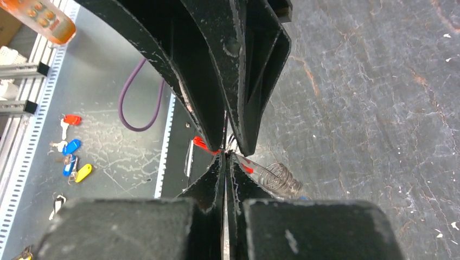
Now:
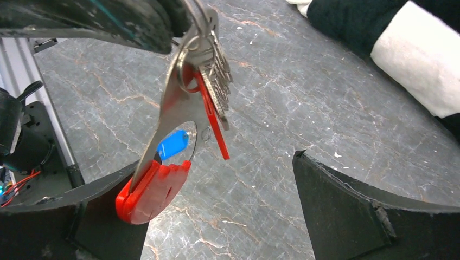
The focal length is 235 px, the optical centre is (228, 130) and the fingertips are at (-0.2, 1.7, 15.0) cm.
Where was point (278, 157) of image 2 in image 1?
[387, 186]
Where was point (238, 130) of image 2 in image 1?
[367, 140]
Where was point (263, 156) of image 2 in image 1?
[375, 175]
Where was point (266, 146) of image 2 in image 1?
[383, 169]
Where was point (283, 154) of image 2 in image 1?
[395, 186]
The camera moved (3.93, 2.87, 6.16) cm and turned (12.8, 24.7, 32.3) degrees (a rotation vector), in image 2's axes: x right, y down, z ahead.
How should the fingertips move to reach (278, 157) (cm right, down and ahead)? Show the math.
Same point in image 1: (387, 186)
Lens distortion: small, but the point shifts too little to triangulate reliably
Estimated depth: about 36.7 cm
Right of the camera = (x - centre x) * depth / focal length = (278 - 228) * 36.7 / 235 = 7.8 cm
Down from the camera = (y - centre y) * depth / focal length = (157 - 130) * 36.7 / 235 = 4.2 cm
Offset = (right, down, depth) - fingertips = (7.8, 4.2, 36.7) - (-0.2, 1.7, 15.0) = (8.0, 2.5, 21.7) cm
Between the fingers? no
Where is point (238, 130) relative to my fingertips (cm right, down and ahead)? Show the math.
Same point in image 1: (367, 140)
Lens distortion: small
With the camera's turn undone = (367, 140) rotated by (-12.8, -24.7, -32.3) degrees = (257, 146)
Disparity in x = 257 - 238 = 19 px
Pixels from centre = 257 - 228 = 29 px
Depth = (focal length * move right - pixels from centre * move ahead) / disparity = (235 * 3.93 - 29 * 6.16) / 19 = (923.55 - 178.64) / 19 = 744.91 / 19 = 39.2 cm
Right of the camera = (x - centre x) * depth / focal length = (238 - 228) * 39.2 / 235 = 1.7 cm
Down from the camera = (y - centre y) * depth / focal length = (130 - 130) * 39.2 / 235 = 0.0 cm
Offset = (right, down, depth) - fingertips = (1.7, 0.0, 39.2) - (-0.2, 1.7, 15.0) = (1.9, -1.7, 24.2) cm
Between the fingers? no
